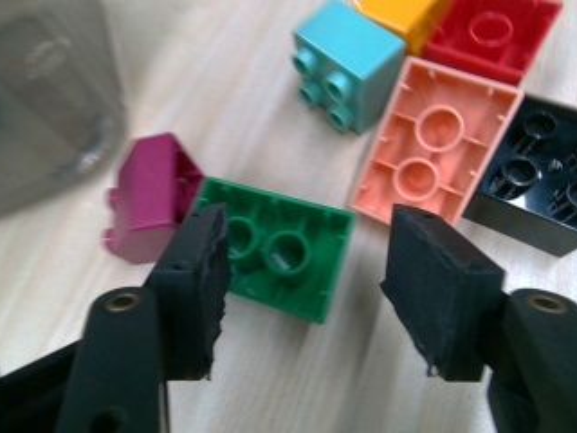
Looking at this photo, what's the depth of the point at (x=514, y=183)? Answer in cm. The camera is 10.8 cm from the point at (x=514, y=183).
Tell me which of the point at (x=469, y=107) and the point at (x=480, y=345) is more distant from the lens. That would be the point at (x=469, y=107).
What's the length of the vector from the point at (x=514, y=183) to the point at (x=51, y=379)? Answer in cm. Close to 11.6 cm.
Tell me the distance between the point at (x=384, y=365) and the point at (x=480, y=345). Answer in cm. Somewhere around 5.0 cm.
For the log: distance between the point at (x=338, y=246) and the point at (x=469, y=107)? Answer in cm. It comes to 5.5 cm.
